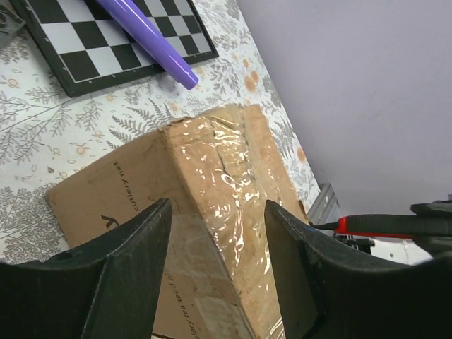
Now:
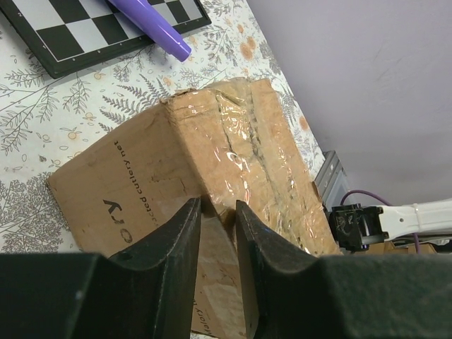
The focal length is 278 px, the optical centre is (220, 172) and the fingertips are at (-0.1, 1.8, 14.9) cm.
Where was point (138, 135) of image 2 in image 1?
[136, 158]
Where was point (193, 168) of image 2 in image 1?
[186, 190]
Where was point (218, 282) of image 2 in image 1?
[209, 296]
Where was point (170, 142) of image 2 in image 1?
[166, 166]
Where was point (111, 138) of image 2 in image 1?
[111, 158]
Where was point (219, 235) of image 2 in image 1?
[210, 252]
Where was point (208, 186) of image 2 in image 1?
[200, 206]
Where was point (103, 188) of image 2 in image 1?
[101, 204]
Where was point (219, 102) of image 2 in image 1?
[214, 127]
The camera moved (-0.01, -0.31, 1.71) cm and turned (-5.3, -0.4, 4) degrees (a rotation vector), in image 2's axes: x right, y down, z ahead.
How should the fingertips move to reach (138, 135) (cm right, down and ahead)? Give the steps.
Same point in image 1: (136, 158)
Lens distortion: small
Corrected for the turn = (136, 158) rotated by (5.3, 0.4, -4) degrees = (136, 138)
Disparity in y = 138 - 135 = 3 px, too small to triangulate
Estimated depth ≈ 16.3 cm
Right of the camera = (x - centre x) × depth / focal length = (138 - 220) × 16.3 / 278 = -4.8 cm
Down from the camera = (y - centre y) × depth / focal length = (135 - 172) × 16.3 / 278 = -2.2 cm
Offset = (right, down, depth) - fingertips = (-4.8, -2.2, 16.3) - (-0.1, 1.8, 14.9) = (-4.7, -4.0, 1.4) cm
If I closed now, would that point be between the fingertips? no
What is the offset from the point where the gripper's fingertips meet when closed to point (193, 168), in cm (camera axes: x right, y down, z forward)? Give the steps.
Same point in image 1: (186, 190)
Lens distortion: small
Corrected for the turn = (186, 190) rotated by (5.3, 0.4, -4) degrees = (188, 167)
Disparity in x = 188 - 193 = -5 px, too small to triangulate
Estimated depth ≈ 14.4 cm
Right of the camera = (x - centre x) × depth / focal length = (193 - 220) × 14.4 / 278 = -1.4 cm
Down from the camera = (y - centre y) × depth / focal length = (168 - 172) × 14.4 / 278 = -0.2 cm
Offset = (right, down, depth) - fingertips = (-1.4, -0.2, 14.4) - (-0.1, 1.8, 14.9) = (-1.3, -2.0, -0.5) cm
If I closed now, would that point be between the fingertips? maybe
